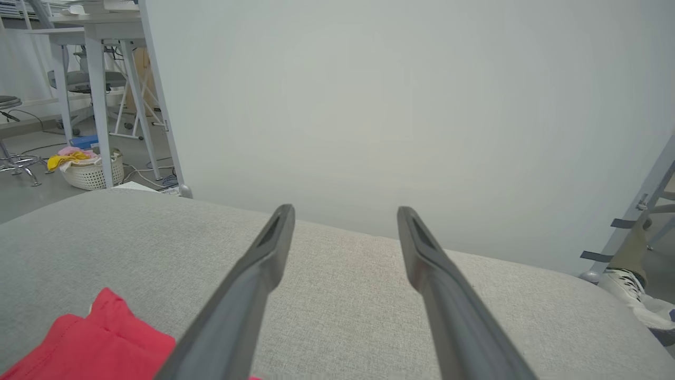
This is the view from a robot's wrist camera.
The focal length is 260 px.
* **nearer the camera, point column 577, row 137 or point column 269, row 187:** Point column 577, row 137
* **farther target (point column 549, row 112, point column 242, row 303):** Point column 549, row 112
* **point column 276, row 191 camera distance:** 0.77 m
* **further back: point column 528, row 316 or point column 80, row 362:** Point column 528, row 316
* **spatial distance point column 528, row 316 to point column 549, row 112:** 0.39 m
